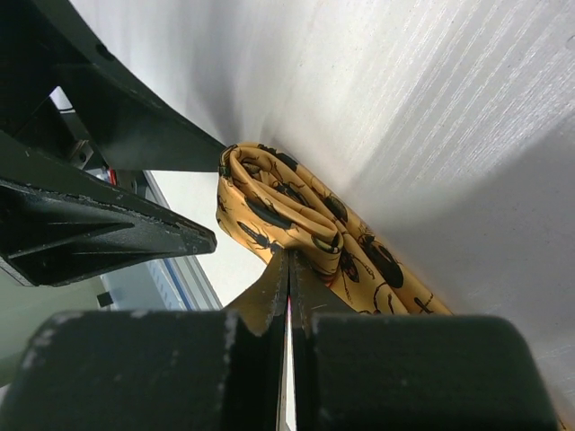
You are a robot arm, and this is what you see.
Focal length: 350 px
what is the distance from camera to the coil seen at (278, 211) minus the distance to the spot at pixel (451, 234)
Tell me briefly.
Answer: Depth difference is 4.1 centimetres.
Which is closer to where the photo was taken from, the spot at pixel (452, 57) or the spot at pixel (366, 90)? Tell me briefly.
Answer: The spot at pixel (452, 57), it seems.
From the camera, how far is the spot at pixel (205, 16)? Tell me briefly.
Answer: 17.3 centimetres, roughly.
Range to the spot at pixel (17, 127)? Tell me briefly.
Answer: The spot at pixel (17, 127) sits about 16.3 centimetres away.
Which is farther out, the spot at pixel (249, 82) or the spot at pixel (389, 279)? Tell me briefly.
Answer: My answer is the spot at pixel (249, 82).
